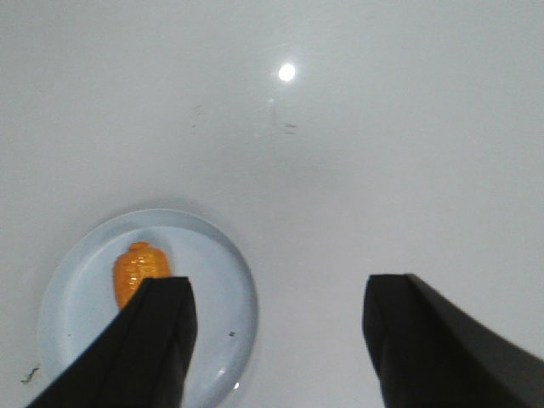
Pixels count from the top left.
Query: How far off is the point at (337,316) from whoever took this picture?
1: 14 in
2: 7 in
Result: 1
Query: Is it the case that the point at (473,242) lies farther from the camera than the point at (492,394)?
1: No
2: Yes
Result: 2
Query: What's the camera depth reading for the point at (201,36)?
1: 27 in
2: 71 in
3: 44 in
4: 16 in
Result: 4
Query: camera to the point at (112,315) distance pls
1: 14 in
2: 9 in
Result: 1
Query: What depth does the camera see the point at (461,286) at?
1: 27 in
2: 14 in
Result: 2
